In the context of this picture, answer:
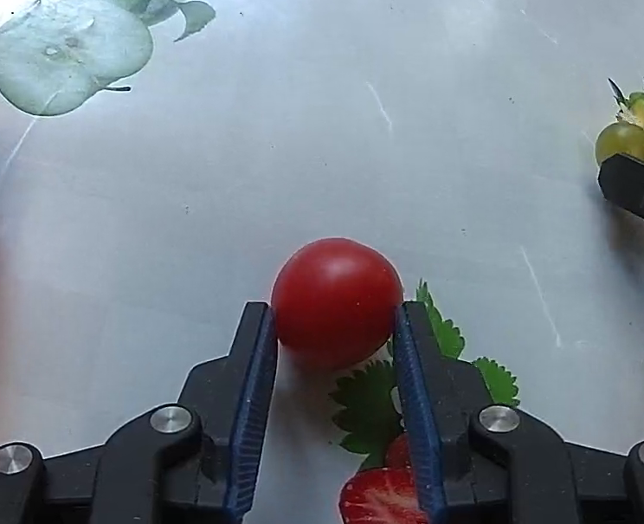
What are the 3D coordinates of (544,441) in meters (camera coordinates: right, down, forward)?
(0.035, 0.030, 0.077)

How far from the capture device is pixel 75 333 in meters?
0.128

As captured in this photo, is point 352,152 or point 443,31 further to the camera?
point 443,31

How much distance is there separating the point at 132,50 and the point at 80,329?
0.098 m

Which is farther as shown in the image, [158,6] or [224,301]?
[158,6]

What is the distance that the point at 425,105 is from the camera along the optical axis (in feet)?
0.622

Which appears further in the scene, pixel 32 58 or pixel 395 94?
pixel 395 94

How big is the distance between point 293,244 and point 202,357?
0.138 ft

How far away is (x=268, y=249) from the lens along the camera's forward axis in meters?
0.152

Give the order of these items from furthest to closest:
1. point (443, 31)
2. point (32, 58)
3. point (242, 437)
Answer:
point (443, 31)
point (32, 58)
point (242, 437)

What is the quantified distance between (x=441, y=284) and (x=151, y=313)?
8.5 cm

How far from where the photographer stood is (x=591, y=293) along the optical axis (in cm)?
17.6

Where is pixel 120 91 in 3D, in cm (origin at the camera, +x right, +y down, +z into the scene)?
(-6.6, -5.4, 15.9)

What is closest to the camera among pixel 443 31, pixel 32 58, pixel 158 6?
pixel 32 58

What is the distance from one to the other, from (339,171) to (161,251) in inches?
2.45

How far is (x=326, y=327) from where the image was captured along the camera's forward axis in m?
0.125

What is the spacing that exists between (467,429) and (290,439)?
0.062 meters

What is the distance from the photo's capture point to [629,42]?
10.19 inches

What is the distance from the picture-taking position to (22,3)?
0.162 m

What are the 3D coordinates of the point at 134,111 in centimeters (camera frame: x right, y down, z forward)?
(-6.0, -4.6, 15.8)

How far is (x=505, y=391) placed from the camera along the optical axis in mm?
153

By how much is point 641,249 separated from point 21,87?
24.2 centimetres

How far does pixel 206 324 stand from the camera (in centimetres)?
13.9
